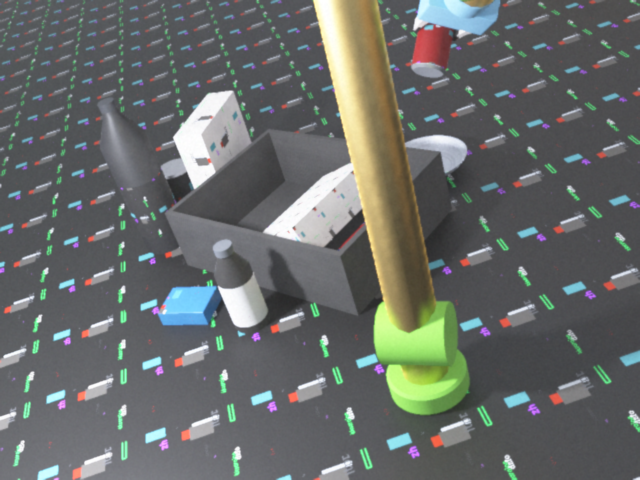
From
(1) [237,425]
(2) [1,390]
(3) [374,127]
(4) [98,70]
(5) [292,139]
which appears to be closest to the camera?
(3) [374,127]

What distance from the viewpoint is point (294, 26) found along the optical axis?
2412 mm

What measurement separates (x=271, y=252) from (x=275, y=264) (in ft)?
0.083

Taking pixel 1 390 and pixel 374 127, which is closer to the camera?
pixel 374 127

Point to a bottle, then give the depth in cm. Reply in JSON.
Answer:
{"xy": [239, 289], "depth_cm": 123.8}

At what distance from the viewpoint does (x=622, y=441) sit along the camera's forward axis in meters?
0.947

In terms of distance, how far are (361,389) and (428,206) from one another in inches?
14.88

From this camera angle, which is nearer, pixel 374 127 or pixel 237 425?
pixel 374 127

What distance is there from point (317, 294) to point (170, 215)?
0.324 m

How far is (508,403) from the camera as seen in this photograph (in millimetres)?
1037

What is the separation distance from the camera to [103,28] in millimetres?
2926

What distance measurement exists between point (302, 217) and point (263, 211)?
0.298m

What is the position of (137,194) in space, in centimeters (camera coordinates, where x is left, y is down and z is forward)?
(33.7, -8.4, 147.7)

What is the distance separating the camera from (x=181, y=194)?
1591 mm

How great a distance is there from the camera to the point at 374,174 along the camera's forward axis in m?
0.896

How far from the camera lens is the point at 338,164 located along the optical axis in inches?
59.97

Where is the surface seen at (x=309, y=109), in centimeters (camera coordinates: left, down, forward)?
(2.5, -31.2, 191.3)

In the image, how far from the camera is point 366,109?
2.812ft
